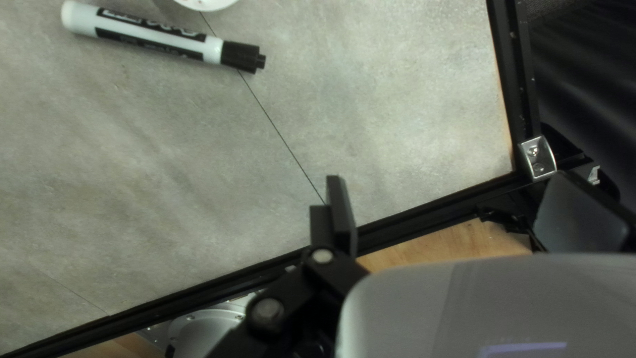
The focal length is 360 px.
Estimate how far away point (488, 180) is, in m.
0.308
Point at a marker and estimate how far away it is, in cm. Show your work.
Pixel: (89, 20)
Edge pixels: (159, 51), (165, 25)
Size in pixels = √((165 - 159)² + (51 - 25)²) = 27 px
Actual size ≈ 1.6 cm
Distance = focal length · actual size / size in pixels = 360 · 1.6 / 27 = 21.3 cm
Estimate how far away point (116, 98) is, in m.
0.257
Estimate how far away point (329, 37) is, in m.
0.234
